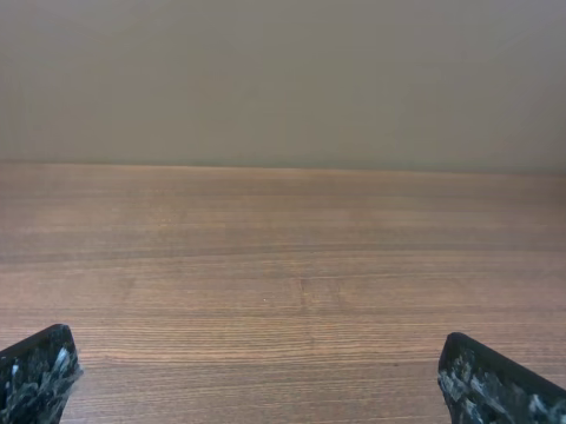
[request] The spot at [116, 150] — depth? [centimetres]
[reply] approximately 59.3 cm
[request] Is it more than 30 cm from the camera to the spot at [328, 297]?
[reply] yep
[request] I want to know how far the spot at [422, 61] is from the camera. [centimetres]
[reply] approximately 58.1 cm
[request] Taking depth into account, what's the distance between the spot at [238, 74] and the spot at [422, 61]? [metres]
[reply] approximately 0.276 m
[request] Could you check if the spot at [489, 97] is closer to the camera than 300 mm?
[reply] nope
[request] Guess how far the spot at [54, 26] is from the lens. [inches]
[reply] approximately 19.6 in
